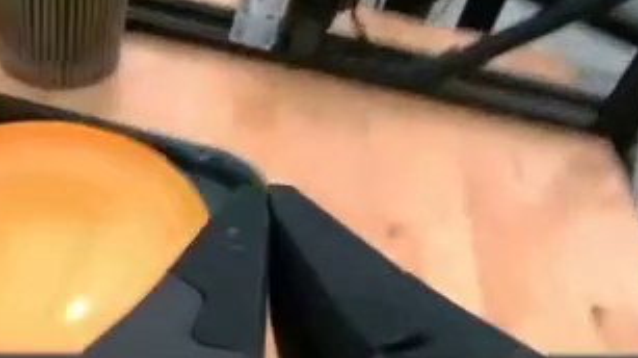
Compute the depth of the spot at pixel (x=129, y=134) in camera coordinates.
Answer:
59.4cm
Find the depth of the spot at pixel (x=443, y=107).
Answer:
79.1cm
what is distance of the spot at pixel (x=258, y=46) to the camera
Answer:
75.0cm
